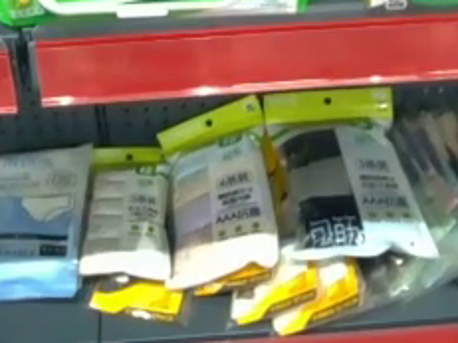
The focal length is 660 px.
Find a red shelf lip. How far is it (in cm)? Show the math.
Position in the image: (401, 48)
Edge pixels: (427, 16), (432, 79)
Span in the image = √((432 - 427)² + (79 - 16)²) = 63 px
Physical span ≈ 3.9 cm
Depth = focal length · physical span / span in the image = 660 · 3.9 / 63 = 40.9 cm
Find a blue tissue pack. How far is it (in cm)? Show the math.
Position in the image: (22, 252)
Edge pixels: (21, 298), (35, 152)
Span in the image = √((35 - 21)² + (298 - 152)²) = 147 px
Physical span ≈ 17.3 cm
Depth = focal length · physical span / span in the image = 660 · 17.3 / 147 = 77.7 cm
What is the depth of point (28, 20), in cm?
38.2
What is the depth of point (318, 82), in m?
0.40
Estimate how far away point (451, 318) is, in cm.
73.9
